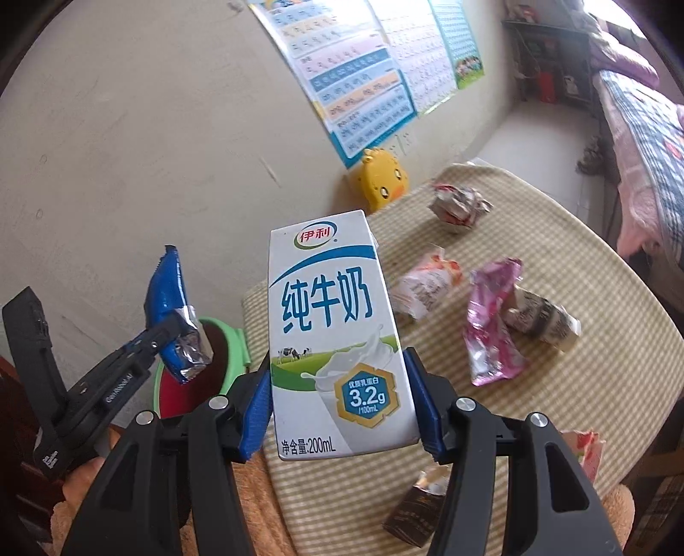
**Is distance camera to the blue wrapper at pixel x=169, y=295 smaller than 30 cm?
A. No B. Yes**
B

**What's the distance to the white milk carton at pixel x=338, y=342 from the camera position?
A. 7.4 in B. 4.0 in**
B

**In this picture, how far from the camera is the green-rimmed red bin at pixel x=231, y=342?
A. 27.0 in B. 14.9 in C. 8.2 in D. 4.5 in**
B

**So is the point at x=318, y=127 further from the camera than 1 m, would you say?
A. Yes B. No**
B

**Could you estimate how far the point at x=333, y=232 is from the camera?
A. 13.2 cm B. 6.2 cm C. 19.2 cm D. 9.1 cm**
A

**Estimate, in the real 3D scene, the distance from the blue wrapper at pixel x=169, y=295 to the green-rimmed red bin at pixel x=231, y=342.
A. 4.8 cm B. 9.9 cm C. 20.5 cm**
C

